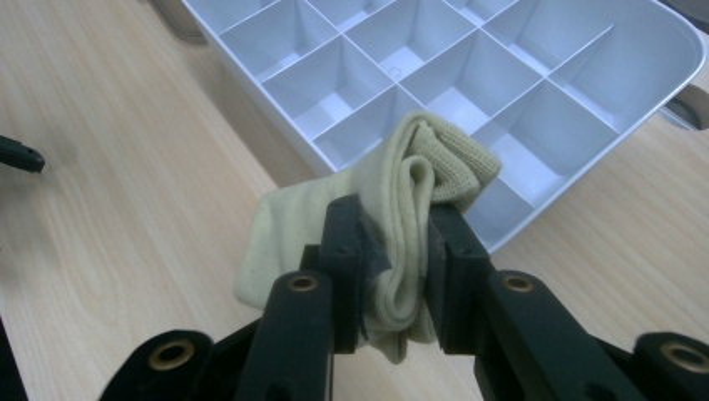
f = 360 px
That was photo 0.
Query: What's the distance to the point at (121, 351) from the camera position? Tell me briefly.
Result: The depth of the point at (121, 351) is 24.4 cm.
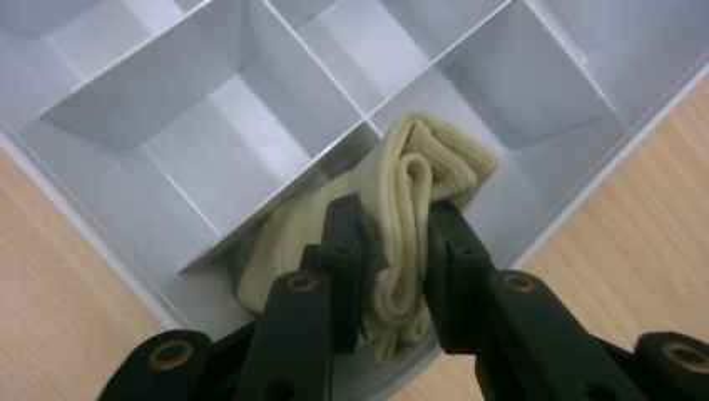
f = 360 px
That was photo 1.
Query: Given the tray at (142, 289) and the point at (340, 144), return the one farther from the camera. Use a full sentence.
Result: From the camera's viewpoint, the farther of the tray at (142, 289) and the point at (340, 144) is the point at (340, 144).
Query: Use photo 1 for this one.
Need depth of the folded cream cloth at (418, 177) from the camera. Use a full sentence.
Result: The folded cream cloth at (418, 177) is at a depth of 9.4 cm.
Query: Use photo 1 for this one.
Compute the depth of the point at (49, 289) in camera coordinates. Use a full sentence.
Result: The camera is separated from the point at (49, 289) by 15.0 cm.
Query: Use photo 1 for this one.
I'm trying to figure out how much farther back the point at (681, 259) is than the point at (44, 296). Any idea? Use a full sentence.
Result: Depth-wise, the point at (681, 259) exceeds the point at (44, 296) by 5.3 cm.
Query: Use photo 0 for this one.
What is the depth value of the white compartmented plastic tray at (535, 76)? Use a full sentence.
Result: The distance between the lens and the white compartmented plastic tray at (535, 76) is 24.6 cm.
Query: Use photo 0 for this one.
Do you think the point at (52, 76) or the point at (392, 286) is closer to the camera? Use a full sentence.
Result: From the camera's viewpoint, the closer of the point at (52, 76) and the point at (392, 286) is the point at (392, 286).
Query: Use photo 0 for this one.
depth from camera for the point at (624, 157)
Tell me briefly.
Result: The point at (624, 157) is at a depth of 27.8 cm.
